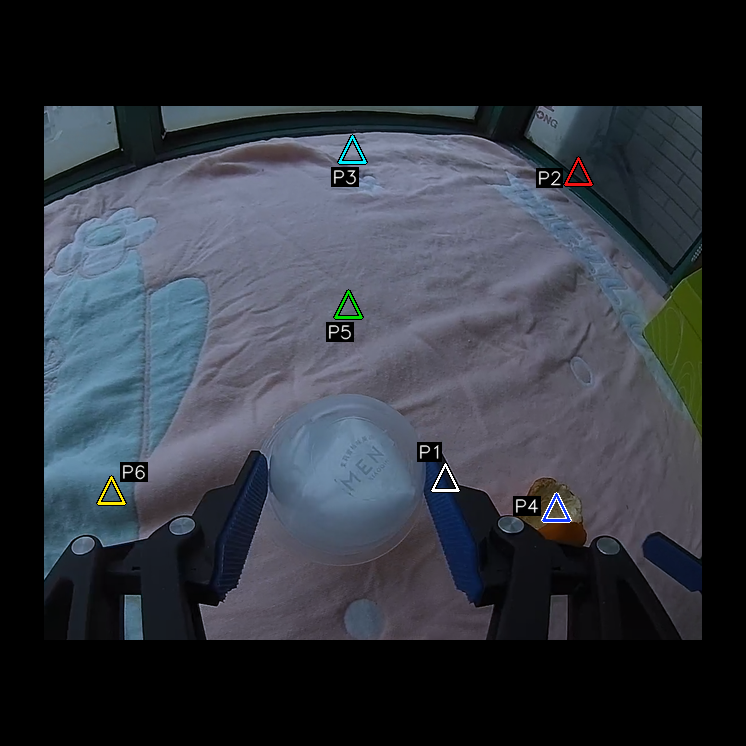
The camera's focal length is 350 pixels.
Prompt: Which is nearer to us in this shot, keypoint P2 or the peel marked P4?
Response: The peel marked P4.

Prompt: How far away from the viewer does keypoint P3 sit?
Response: 37.0 cm.

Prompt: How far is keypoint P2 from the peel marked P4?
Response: 97.8 cm.

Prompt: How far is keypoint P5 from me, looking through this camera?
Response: 23.1 cm.

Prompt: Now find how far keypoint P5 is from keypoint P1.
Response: 15.4 cm.

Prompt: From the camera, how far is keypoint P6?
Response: 13.4 cm.

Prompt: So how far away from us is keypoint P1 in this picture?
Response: 10.4 cm.

